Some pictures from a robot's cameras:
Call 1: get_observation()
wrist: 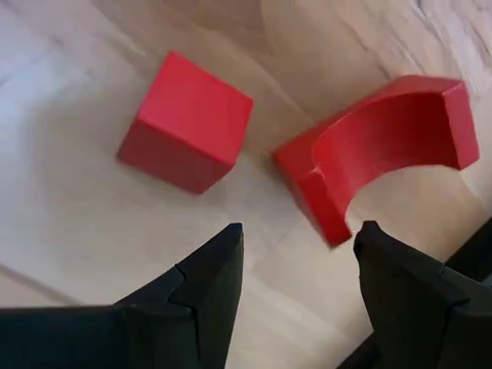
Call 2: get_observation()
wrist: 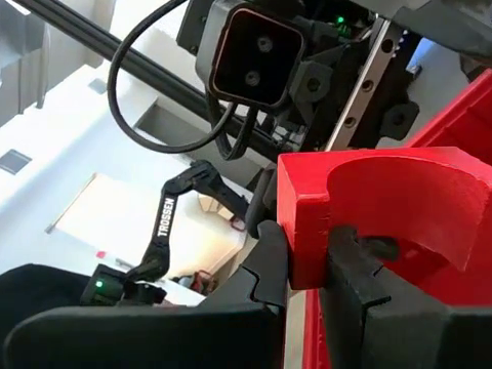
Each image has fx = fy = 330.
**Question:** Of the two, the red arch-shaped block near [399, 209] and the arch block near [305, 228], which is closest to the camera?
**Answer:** arch block

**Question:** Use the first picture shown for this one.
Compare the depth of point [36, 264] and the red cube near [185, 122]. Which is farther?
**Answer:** point [36, 264]

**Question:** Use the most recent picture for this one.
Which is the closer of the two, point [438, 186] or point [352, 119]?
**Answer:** point [438, 186]

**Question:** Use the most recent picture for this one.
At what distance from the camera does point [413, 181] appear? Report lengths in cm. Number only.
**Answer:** 10.9

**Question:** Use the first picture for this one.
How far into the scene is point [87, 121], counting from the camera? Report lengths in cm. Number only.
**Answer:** 11.0

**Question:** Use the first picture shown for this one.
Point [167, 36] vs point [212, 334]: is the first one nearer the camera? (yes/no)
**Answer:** No

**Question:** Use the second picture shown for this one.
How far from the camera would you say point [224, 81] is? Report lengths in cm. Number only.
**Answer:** 18.6

